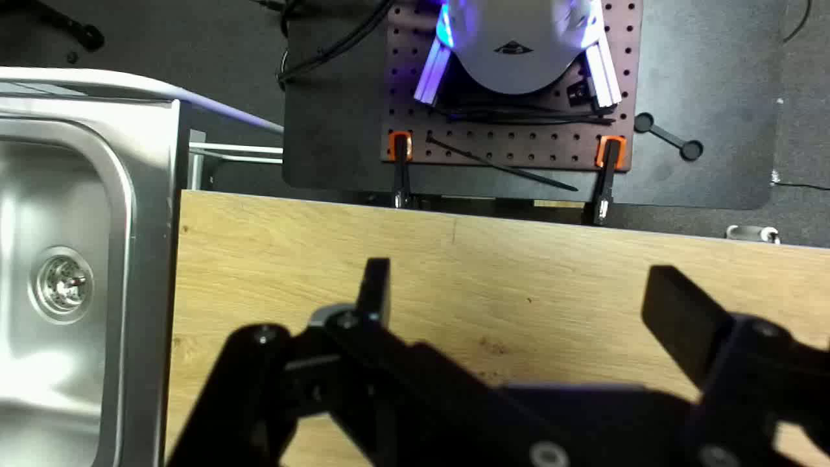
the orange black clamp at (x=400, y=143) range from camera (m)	0.617
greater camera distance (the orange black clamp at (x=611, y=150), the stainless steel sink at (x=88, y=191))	stainless steel sink
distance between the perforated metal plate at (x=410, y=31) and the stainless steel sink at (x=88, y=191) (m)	0.564
